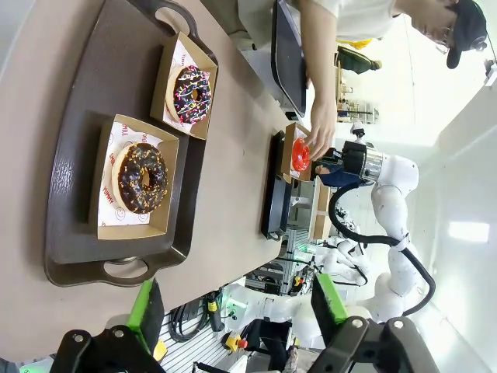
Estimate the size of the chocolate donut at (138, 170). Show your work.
True span: about 9.0 cm
Edges: (139, 143), (139, 213)
Span in pixels = 213 - 143 = 70 px
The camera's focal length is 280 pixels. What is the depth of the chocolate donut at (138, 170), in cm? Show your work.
Distance = focal length * true span / span in pixels = 280 * 9.0 / 70 = 36.0 cm
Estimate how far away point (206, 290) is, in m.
0.639
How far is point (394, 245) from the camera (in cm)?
69.6
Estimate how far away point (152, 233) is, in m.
0.383
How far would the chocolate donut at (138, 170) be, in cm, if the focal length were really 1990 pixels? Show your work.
Distance = focal length * true span / span in pixels = 1990 * 9.0 / 70 = 255.9 cm
